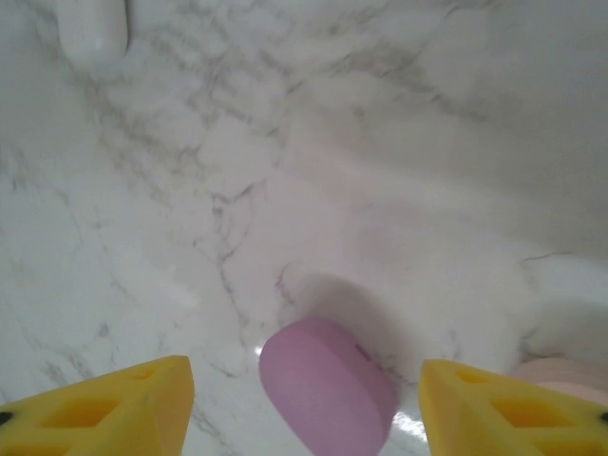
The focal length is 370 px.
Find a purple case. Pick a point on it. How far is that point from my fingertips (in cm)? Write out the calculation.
Where the fingertips would meet: pixel (309, 369), depth ≈ 9.4 cm
Purple case: pixel (328, 385), depth ≈ 13.9 cm
Ahead = object depth - fingertip depth = 13.9 - 9.4 = 4.5 cm
Right of the fingertips ≈ 0.7 cm
Down from the fingertips ≈ 2.3 cm
Total distance = √(ahead² + right² + down²) = √(4.5² + 0.7² + 2.3²) = 5.1 cm
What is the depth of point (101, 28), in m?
0.19
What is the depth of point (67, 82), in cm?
24.2
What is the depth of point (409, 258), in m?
0.15
